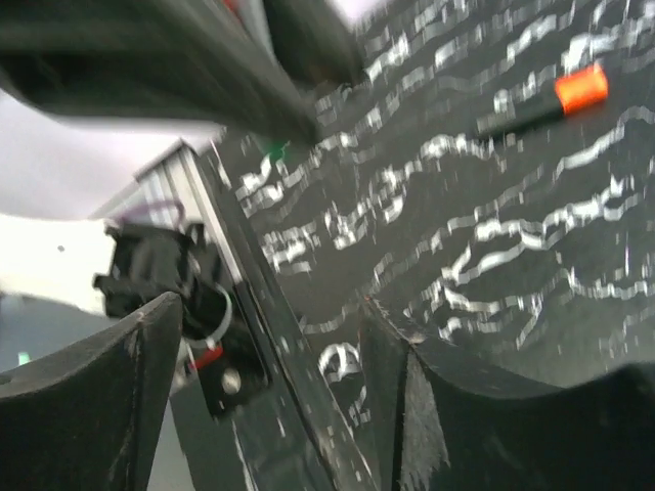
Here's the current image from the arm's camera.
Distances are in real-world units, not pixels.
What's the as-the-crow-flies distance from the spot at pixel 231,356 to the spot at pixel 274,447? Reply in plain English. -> Around 99 millimetres, point to point.
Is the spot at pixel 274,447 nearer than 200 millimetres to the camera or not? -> No.
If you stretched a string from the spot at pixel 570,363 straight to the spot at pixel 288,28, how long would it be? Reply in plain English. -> About 307 millimetres apart.
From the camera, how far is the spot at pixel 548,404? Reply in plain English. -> Estimated at 47 millimetres.
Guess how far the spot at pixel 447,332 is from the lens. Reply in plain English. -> About 357 millimetres.
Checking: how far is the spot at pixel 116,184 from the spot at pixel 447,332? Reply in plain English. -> That's roughly 518 millimetres.
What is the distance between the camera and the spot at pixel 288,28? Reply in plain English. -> Roughly 93 millimetres from the viewpoint.
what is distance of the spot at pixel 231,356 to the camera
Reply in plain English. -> Maybe 431 millimetres.
